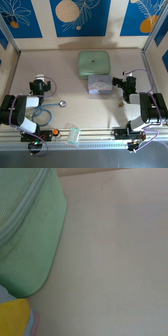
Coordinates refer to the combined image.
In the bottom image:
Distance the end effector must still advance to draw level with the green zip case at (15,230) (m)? 0.060 metres.
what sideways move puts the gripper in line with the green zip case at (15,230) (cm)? Left by 8.0 centimetres.
